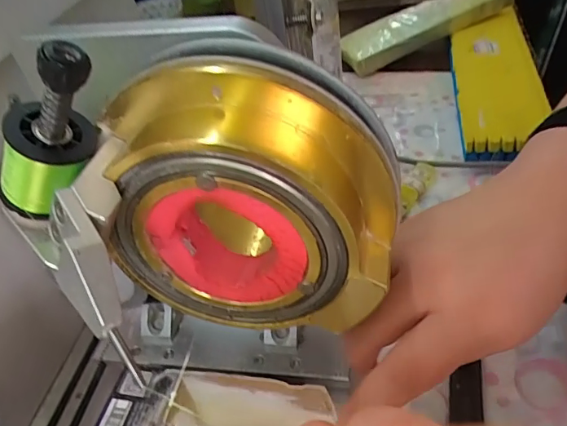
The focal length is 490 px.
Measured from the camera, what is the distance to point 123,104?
0.167 meters

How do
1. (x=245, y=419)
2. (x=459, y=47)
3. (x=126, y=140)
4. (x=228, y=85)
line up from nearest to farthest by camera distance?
(x=228, y=85), (x=126, y=140), (x=245, y=419), (x=459, y=47)

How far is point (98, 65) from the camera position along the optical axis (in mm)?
185

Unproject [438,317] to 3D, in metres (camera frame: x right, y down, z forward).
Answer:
(0.065, 0.044, 0.200)

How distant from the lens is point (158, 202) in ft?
0.553

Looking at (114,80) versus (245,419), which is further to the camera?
(245,419)

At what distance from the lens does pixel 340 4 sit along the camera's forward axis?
70.9 cm

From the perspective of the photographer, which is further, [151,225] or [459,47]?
[459,47]

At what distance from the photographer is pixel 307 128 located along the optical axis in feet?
0.521

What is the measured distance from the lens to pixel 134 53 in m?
0.177

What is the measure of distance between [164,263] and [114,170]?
0.047 metres

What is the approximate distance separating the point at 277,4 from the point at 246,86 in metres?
0.192

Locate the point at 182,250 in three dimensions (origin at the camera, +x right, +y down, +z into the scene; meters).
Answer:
(-0.038, 0.015, 0.189)

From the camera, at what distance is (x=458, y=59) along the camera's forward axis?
1.676 feet

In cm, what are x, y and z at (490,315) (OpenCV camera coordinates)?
(8.8, 4.4, 20.3)

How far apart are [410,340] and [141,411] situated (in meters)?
0.130

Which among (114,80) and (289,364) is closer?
(114,80)

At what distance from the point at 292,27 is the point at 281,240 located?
0.213 metres

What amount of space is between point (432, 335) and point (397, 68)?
41.8 cm

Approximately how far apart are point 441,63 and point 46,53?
0.574 meters

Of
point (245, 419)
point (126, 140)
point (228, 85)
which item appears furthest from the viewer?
point (245, 419)

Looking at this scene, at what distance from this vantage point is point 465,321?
0.201m

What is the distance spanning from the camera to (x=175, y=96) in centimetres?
16.0
